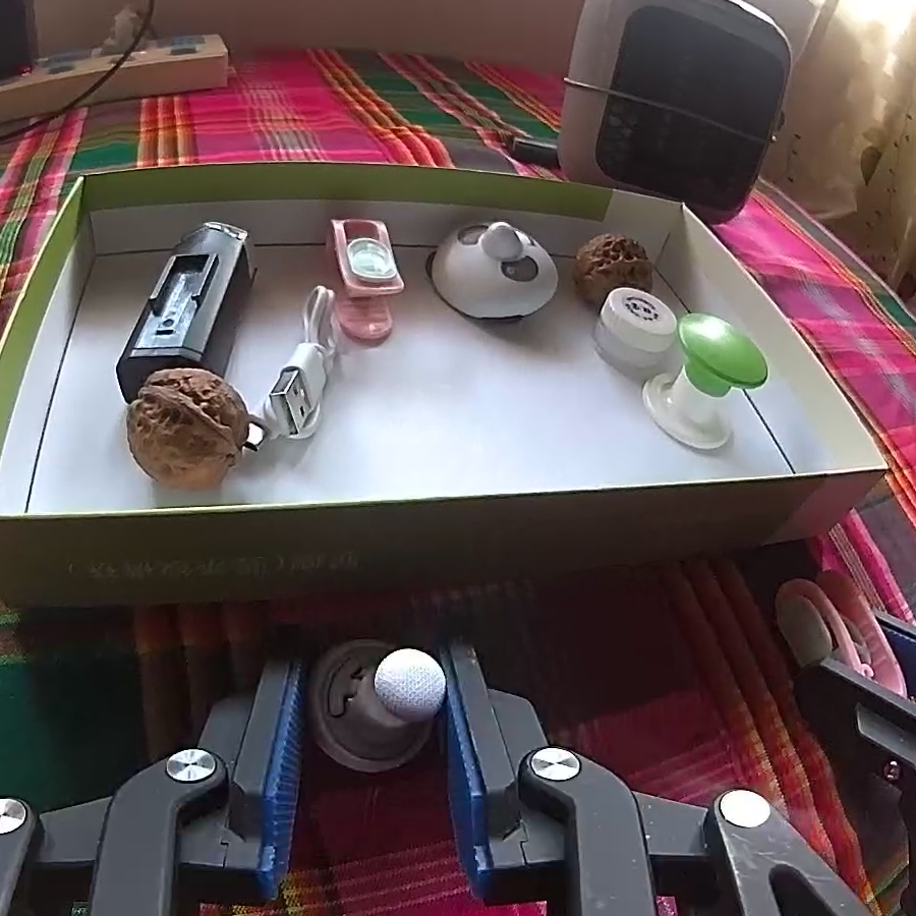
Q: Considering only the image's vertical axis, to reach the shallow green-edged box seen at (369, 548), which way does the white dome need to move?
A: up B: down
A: B
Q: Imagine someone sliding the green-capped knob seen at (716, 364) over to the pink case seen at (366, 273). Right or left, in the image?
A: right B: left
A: B
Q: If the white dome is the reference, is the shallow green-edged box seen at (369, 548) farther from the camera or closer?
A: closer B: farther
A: A
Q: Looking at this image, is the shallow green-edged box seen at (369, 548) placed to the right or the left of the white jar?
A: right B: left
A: B
